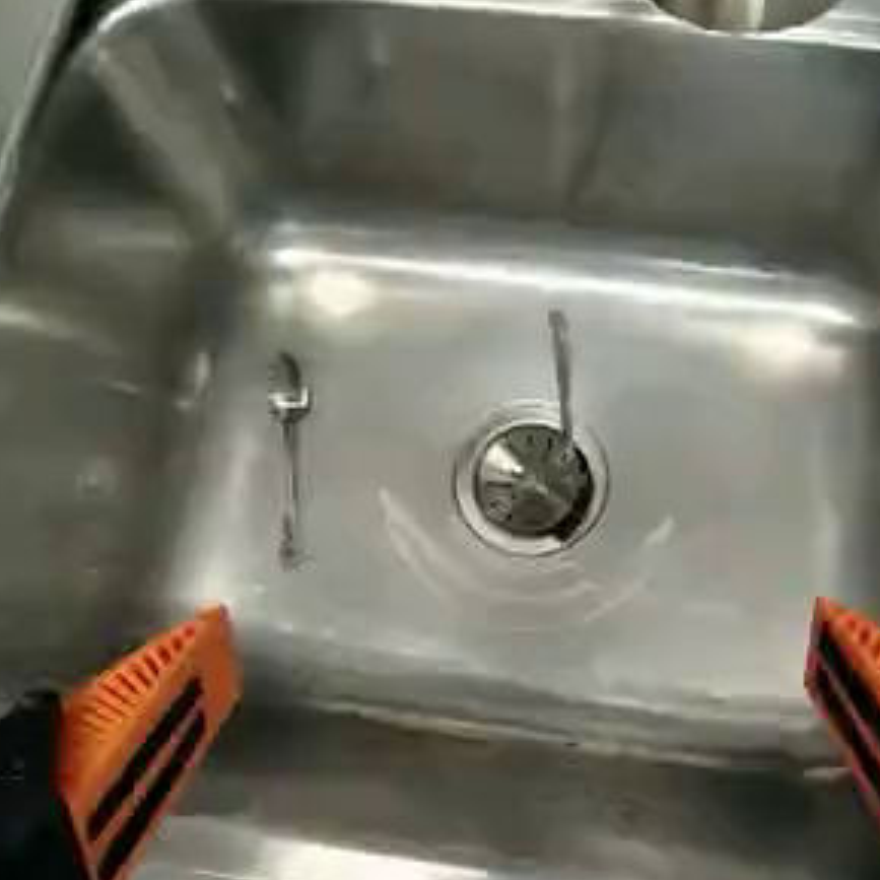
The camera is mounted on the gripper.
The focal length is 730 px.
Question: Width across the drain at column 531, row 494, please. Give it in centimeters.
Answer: I'd put it at 10.7 centimeters.

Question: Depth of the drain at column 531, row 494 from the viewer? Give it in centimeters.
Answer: The camera is 54.5 centimeters from the drain at column 531, row 494.

